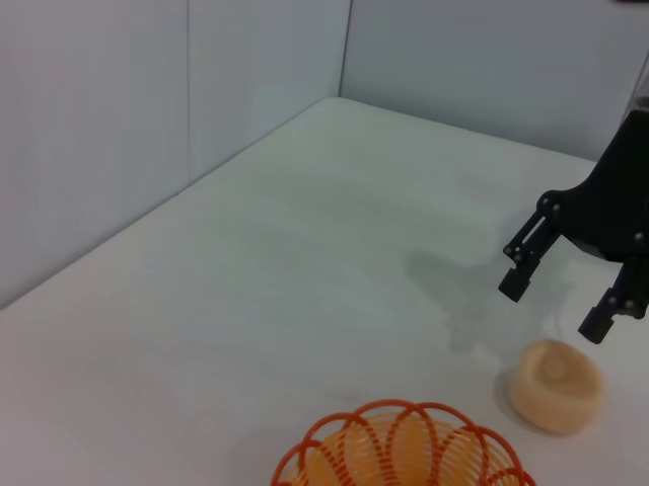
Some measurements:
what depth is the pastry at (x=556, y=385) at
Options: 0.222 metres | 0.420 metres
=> 0.420 metres
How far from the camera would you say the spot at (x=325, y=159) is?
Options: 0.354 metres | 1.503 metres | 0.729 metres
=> 0.729 metres
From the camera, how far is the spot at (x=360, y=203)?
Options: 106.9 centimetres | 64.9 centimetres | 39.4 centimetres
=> 64.9 centimetres
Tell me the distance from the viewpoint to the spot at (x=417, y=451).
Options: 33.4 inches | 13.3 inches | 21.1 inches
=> 13.3 inches
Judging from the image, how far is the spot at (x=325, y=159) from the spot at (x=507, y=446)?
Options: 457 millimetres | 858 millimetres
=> 457 millimetres
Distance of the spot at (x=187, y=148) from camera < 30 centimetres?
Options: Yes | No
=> No
